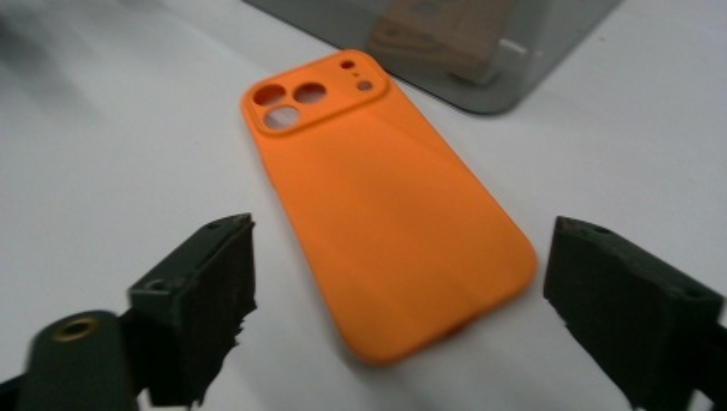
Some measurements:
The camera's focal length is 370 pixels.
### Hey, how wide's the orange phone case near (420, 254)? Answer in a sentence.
From the image, the width of the orange phone case near (420, 254) is estimated at 7.2 cm.

